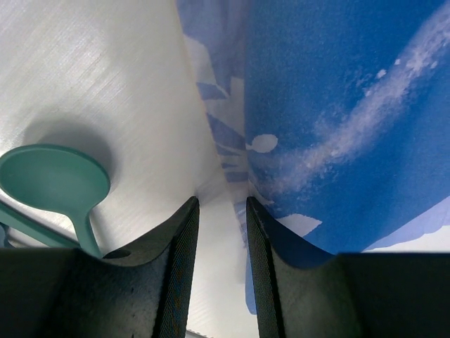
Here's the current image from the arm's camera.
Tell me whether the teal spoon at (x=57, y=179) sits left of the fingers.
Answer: yes
